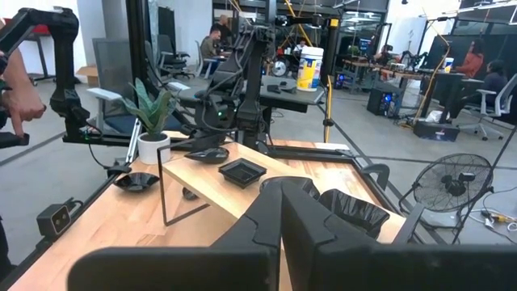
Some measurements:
- The square black plate at pixel 241,172 — how far ahead of the fingertips along the approach axis?
- 31.6 centimeters
- left or right of the jaws: the square black plate at pixel 241,172
- left
